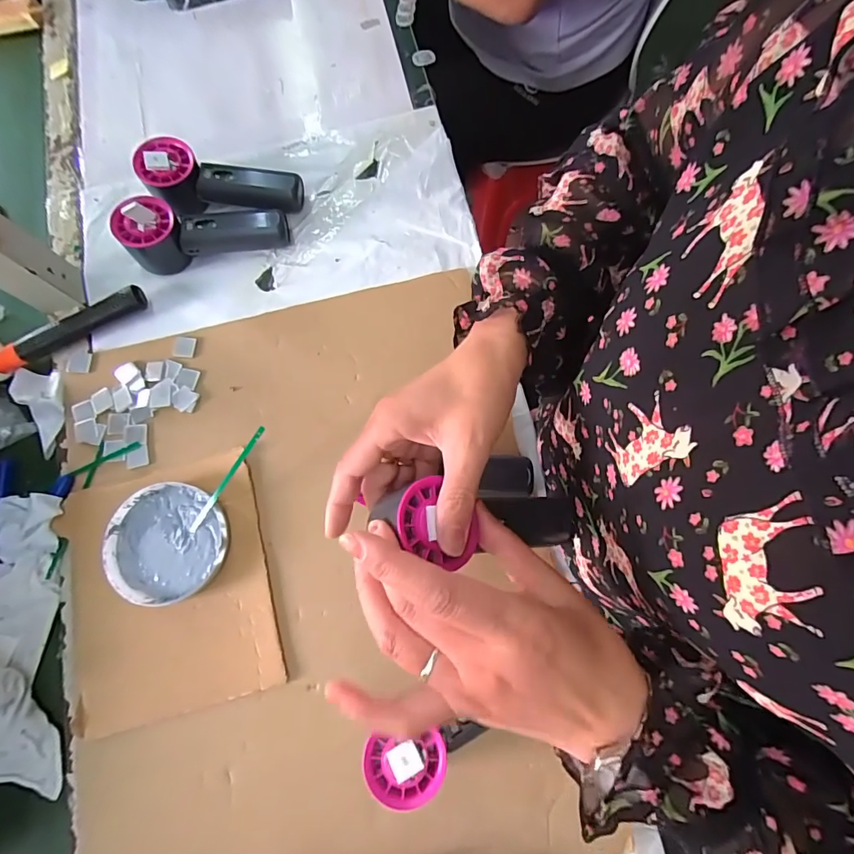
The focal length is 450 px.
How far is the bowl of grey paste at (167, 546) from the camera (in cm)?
39.5
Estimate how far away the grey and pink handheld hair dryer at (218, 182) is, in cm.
47.3
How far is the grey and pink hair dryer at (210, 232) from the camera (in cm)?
45.4
